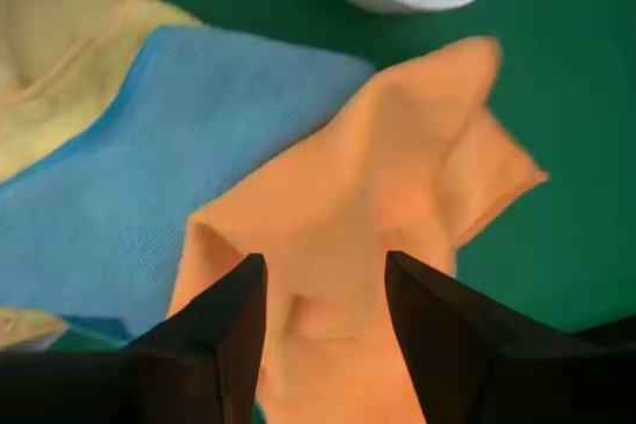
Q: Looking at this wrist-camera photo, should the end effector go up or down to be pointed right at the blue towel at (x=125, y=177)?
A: Up
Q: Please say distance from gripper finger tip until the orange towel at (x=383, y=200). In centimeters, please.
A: 5.6 centimetres
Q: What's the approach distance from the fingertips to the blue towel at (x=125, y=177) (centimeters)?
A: 4.3 centimetres
